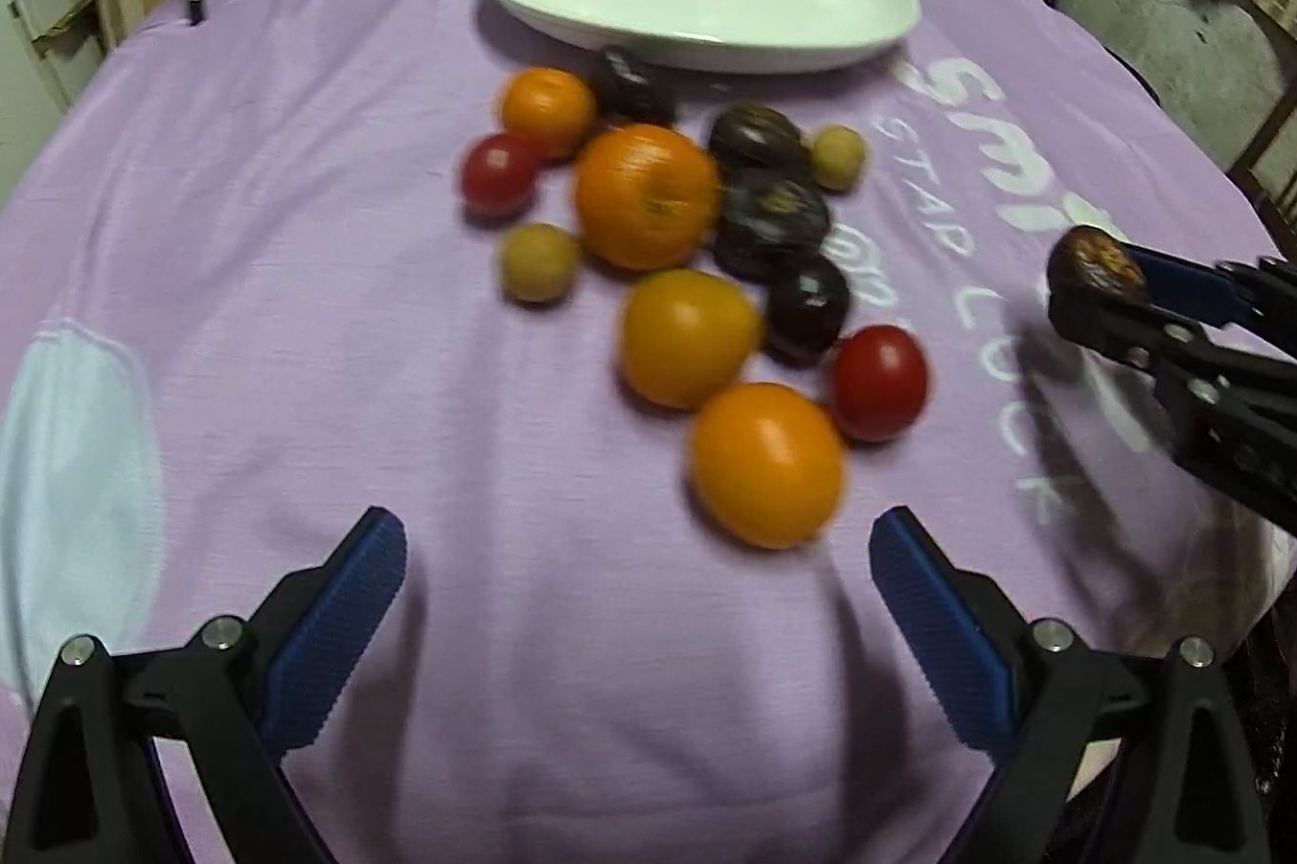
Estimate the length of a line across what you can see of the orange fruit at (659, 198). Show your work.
Actual span ≈ 4.3 cm
Edge pixels: (575, 190), (718, 205)
Span in the image = √((718 - 575)² + (205 - 190)²) = 144 px
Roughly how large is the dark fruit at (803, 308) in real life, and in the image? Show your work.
Actual span ≈ 3.2 cm
Edge pixels: (785, 357), (825, 255)
Span in the image = √((825 - 785)² + (357 - 255)²) = 110 px
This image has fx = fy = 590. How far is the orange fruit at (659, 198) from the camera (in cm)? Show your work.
Depth = focal length · actual span / span in the image = 590 · 4.3 / 144 = 17.6 cm
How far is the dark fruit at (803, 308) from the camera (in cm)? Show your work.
Depth = focal length · actual span / span in the image = 590 · 3.2 / 110 = 17.2 cm
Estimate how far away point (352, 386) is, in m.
0.162
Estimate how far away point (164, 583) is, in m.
0.120
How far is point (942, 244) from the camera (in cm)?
20.2
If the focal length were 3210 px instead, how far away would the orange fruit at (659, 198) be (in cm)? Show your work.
Depth = focal length · actual span / span in the image = 3210 · 4.3 / 144 = 95.9 cm
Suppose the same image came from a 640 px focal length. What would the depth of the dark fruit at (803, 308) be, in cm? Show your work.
Depth = focal length · actual span / span in the image = 640 · 3.2 / 110 = 18.6 cm
